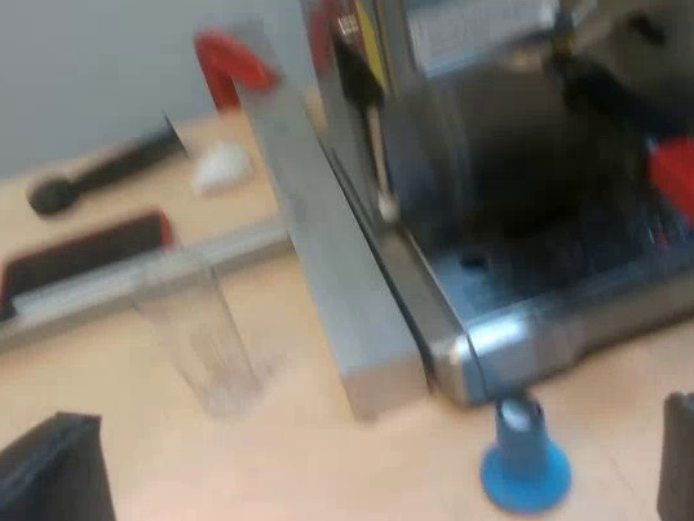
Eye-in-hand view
[INFO] depth of the espresso machine at x=502, y=198 (centimeters): 55.5
[INFO] sensor-to-blue tamper at x=524, y=458 distance (centimeters): 41.2
[INFO] the point at x=651, y=211 range from camera (centimeters): 51.1
[INFO] distance camera to the point at x=76, y=394 (centimeters): 58.2
[INFO] distance from camera to the point at x=189, y=309 (centimeters): 45.7
[INFO] distance between the blue tamper at x=524, y=458 and the point at x=416, y=111 (centimeters): 22.4
[INFO] the point at x=356, y=494 z distance from camera (centimeters): 46.7
[INFO] range to the point at x=416, y=111 (centimeters): 50.1
